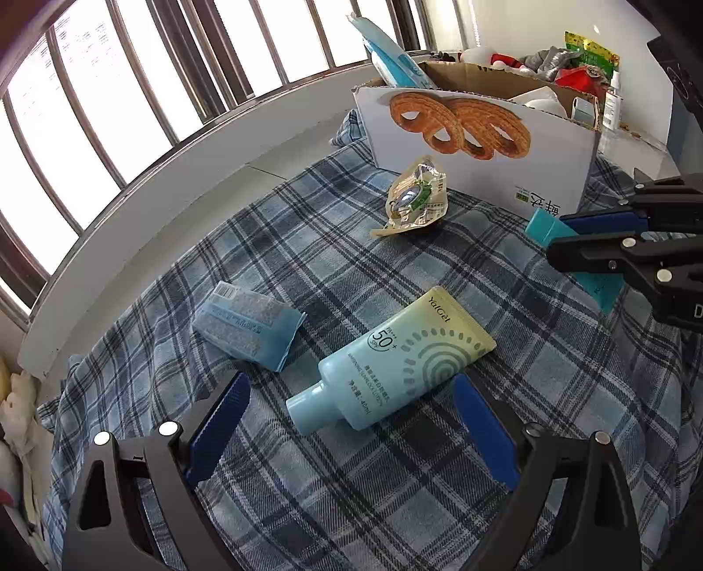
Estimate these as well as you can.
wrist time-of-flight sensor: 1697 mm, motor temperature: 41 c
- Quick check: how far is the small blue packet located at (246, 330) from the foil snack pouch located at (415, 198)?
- 14.5 cm
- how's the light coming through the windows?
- very bright, mostly blown out to white
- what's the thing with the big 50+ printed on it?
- it looks like a tube of sunscreen.
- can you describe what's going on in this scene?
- a gripper is open over a surface covered in blue plaid fabric, with a light blue and yellow tube lying between its jaws. a small blue packet and a crumpled gold wrapper lie nearby, and another gripper at the right is holding something teal. behind them there's a cardboard box full of odds and ends next to a row of barred windows.
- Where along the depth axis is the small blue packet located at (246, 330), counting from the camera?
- 15.7 cm
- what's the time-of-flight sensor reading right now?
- the time-of-flight sensor reads 1697 mm.
